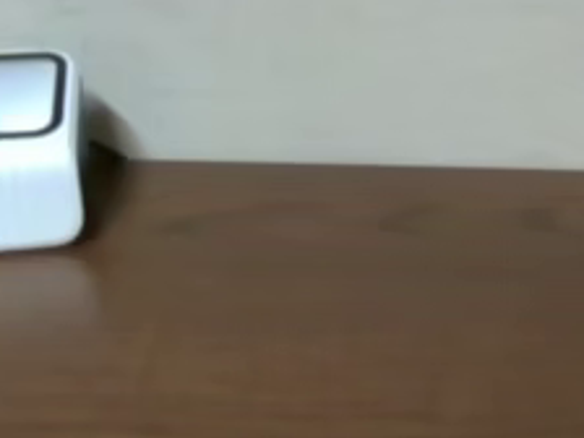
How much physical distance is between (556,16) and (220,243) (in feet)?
0.840

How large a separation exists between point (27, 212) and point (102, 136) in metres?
0.138

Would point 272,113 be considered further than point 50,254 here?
Yes

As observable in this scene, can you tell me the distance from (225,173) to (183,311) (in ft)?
0.565

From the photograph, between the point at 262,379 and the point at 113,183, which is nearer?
the point at 262,379

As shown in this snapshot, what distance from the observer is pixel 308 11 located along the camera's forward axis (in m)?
0.555

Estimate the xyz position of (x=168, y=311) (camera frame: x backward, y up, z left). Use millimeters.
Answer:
(-443, -48, 63)

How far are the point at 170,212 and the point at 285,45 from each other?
132mm

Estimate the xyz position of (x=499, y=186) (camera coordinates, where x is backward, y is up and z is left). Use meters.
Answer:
(-0.566, 0.022, -0.141)

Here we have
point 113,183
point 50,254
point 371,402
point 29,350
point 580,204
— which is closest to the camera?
point 371,402

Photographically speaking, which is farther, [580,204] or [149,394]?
[580,204]

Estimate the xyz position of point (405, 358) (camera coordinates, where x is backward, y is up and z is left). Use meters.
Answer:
(-0.396, -0.067, -0.054)

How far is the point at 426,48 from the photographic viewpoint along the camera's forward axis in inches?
21.86

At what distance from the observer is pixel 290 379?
0.387 m

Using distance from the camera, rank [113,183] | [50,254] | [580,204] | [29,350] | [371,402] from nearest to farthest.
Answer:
[371,402] → [29,350] → [50,254] → [580,204] → [113,183]

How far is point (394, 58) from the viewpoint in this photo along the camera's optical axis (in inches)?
22.10

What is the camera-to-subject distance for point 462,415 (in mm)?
359

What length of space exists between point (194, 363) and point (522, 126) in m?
0.295

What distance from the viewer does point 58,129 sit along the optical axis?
49.0 centimetres

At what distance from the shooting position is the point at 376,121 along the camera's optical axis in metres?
0.582

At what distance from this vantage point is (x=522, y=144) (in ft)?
1.891

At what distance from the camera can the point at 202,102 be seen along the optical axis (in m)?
0.592

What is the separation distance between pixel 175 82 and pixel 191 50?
25mm
